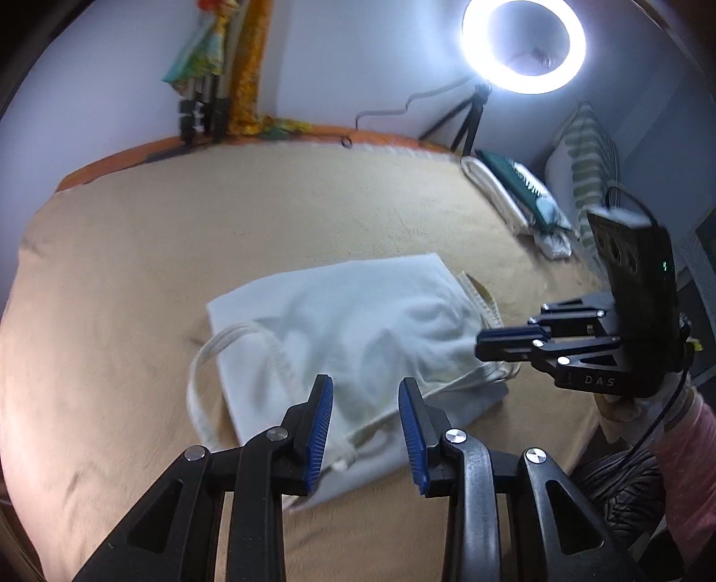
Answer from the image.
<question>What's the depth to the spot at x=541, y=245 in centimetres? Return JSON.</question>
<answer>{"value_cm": 41.5}</answer>
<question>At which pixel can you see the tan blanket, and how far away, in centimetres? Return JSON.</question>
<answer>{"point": [134, 277], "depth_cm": 17.4}</answer>
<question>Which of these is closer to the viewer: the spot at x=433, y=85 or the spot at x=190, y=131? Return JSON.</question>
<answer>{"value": "spot at x=190, y=131"}</answer>
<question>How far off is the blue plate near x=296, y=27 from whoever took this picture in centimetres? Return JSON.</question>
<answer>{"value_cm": null}</answer>
